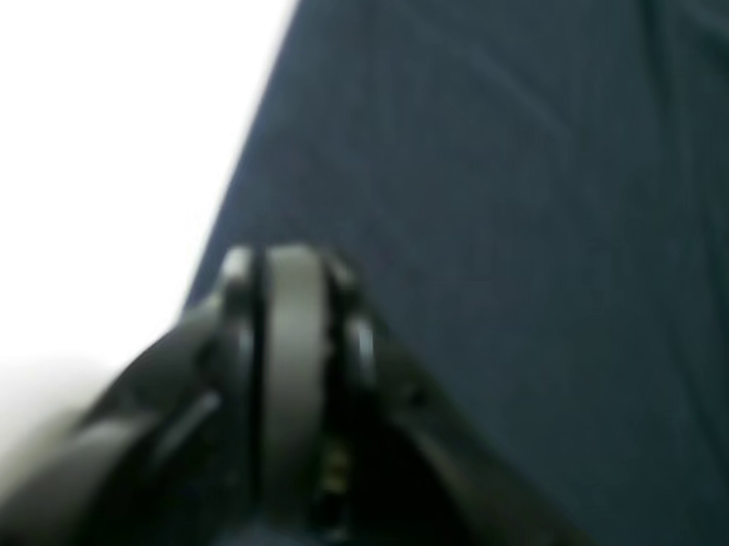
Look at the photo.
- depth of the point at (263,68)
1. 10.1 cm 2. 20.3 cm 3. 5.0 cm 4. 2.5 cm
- 2. 20.3 cm
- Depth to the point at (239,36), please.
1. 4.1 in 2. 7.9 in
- 2. 7.9 in
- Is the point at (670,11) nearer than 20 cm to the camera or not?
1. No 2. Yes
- 1. No
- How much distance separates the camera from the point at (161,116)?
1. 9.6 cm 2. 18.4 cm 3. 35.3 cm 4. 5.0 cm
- 2. 18.4 cm
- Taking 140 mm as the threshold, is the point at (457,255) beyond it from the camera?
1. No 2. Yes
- 2. Yes
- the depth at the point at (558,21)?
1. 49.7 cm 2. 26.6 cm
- 2. 26.6 cm
